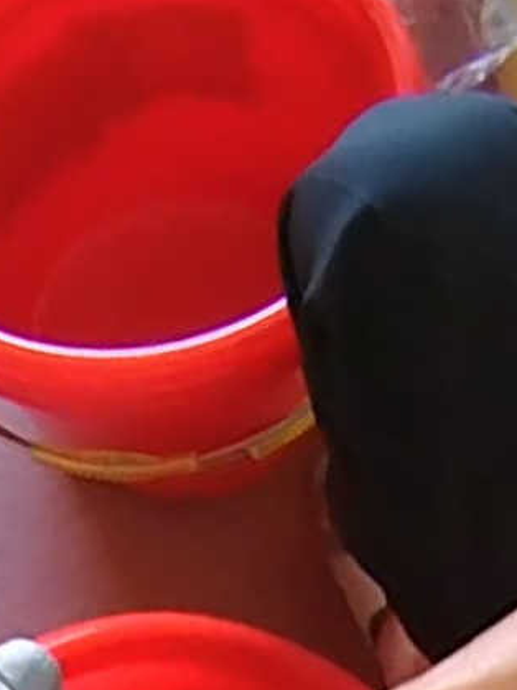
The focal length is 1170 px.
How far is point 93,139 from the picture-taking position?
80.9 centimetres

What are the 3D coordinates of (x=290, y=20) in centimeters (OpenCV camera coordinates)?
(1.9, -19.2, 68.5)

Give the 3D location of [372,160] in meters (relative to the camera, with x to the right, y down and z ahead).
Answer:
(0.039, -0.063, 0.399)

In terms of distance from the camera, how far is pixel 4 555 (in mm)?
830

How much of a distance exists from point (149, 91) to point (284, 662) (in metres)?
0.404

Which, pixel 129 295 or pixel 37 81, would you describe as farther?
pixel 129 295

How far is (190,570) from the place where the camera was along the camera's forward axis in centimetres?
82.7

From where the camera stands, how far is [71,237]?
2.863 ft

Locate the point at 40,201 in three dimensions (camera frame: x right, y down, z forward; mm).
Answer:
(-158, -104, 848)

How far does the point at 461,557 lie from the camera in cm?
41.3

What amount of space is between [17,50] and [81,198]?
13.2cm

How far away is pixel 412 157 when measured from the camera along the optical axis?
392 mm

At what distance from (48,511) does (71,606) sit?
0.068m

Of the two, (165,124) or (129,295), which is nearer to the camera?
(165,124)

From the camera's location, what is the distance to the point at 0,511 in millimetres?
835

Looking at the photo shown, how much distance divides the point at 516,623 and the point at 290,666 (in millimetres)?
198

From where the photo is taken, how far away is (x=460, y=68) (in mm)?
766

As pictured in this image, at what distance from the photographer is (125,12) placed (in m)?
0.716

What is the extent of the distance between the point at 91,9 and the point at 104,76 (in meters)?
0.056

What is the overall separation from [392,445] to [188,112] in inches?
16.90
